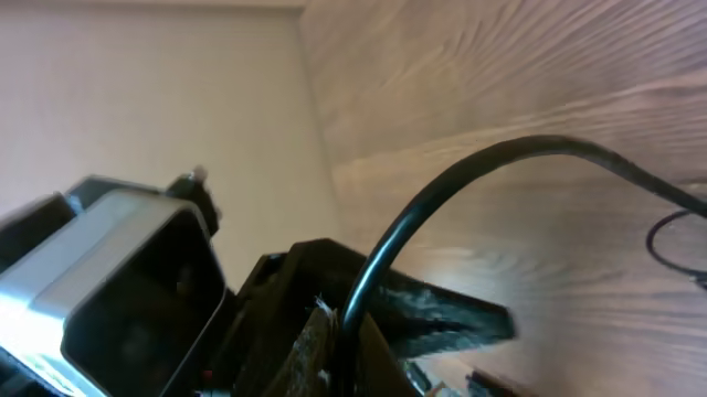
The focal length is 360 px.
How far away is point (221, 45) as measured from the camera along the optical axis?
80.1cm

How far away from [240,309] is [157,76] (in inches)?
30.23

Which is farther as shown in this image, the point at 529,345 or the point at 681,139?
the point at 529,345

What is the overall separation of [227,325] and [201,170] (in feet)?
2.296

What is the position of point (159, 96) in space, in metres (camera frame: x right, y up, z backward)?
(-0.402, 0.212, -0.751)

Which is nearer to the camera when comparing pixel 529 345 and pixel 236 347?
pixel 236 347

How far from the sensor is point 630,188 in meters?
0.306

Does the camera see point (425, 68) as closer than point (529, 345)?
No

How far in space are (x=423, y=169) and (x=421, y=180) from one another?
0.066 feet

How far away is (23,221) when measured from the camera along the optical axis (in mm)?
136

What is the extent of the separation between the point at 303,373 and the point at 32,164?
2.754 ft

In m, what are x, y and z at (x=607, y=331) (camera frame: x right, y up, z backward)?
(0.253, -0.133, -0.350)

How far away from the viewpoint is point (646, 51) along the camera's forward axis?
0.276 meters

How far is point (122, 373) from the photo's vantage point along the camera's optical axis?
0.284 ft

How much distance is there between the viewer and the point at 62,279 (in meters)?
0.074

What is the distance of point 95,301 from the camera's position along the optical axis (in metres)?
0.073

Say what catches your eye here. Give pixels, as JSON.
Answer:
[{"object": "thick black lead", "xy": [464, 178]}]

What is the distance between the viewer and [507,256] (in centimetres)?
44.2
